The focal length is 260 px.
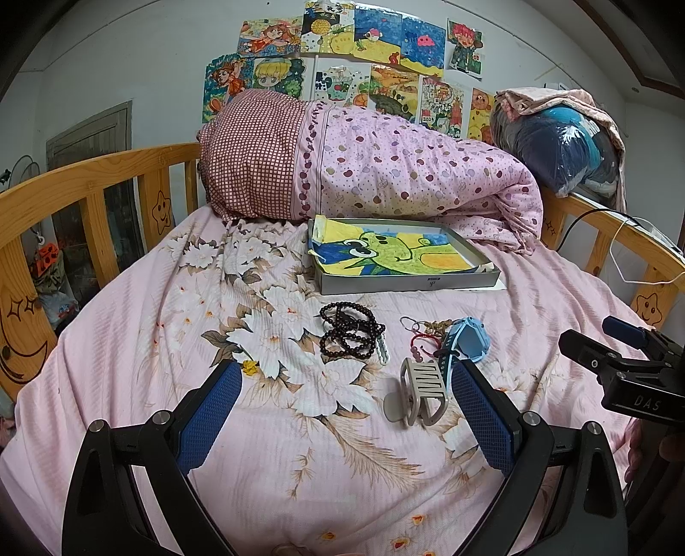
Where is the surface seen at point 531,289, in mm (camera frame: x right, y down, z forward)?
(384, 3, 440)

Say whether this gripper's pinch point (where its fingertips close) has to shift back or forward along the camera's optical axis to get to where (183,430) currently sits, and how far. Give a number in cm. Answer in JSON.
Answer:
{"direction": "back", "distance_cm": 7.0}

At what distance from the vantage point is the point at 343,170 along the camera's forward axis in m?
0.547

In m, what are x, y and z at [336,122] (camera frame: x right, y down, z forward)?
(-0.019, -0.427, 0.585)

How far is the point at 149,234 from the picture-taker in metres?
0.443

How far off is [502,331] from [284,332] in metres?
0.310

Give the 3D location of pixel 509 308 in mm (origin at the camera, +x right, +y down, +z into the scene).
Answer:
(292, 35, 396)

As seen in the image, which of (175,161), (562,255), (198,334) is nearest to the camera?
(198,334)

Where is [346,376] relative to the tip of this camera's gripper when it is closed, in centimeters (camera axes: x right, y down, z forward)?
(0.4, 5.5, 12.7)

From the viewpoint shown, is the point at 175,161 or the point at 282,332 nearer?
the point at 282,332

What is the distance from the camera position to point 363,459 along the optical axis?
0.178 meters

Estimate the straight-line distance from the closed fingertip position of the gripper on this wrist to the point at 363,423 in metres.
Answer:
0.115

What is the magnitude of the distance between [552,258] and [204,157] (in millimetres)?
977

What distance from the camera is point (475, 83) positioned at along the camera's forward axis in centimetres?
100.6

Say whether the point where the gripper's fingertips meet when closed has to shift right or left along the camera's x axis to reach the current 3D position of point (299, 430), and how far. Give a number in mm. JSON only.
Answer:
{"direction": "left", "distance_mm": 37}

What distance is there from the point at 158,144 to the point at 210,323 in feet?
4.301

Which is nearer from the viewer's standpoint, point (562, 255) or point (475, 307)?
point (475, 307)

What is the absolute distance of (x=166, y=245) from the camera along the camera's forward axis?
37.9 centimetres

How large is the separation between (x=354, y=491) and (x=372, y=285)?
290 millimetres

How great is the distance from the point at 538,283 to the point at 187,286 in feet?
2.193

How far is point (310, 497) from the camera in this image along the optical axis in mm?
146

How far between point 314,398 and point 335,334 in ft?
0.316

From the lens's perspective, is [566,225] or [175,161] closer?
[175,161]

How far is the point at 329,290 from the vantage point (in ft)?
1.276

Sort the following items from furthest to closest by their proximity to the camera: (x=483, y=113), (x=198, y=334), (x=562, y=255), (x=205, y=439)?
1. (x=483, y=113)
2. (x=562, y=255)
3. (x=198, y=334)
4. (x=205, y=439)

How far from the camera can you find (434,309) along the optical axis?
37.9cm

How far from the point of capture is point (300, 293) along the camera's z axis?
38.7cm
